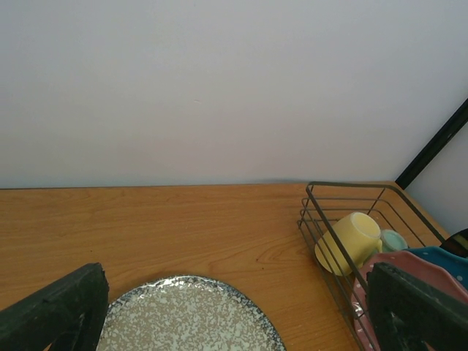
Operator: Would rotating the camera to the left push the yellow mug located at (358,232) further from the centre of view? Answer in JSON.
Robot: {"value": "yes"}
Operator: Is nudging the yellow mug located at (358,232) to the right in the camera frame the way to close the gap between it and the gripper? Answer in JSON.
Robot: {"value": "no"}
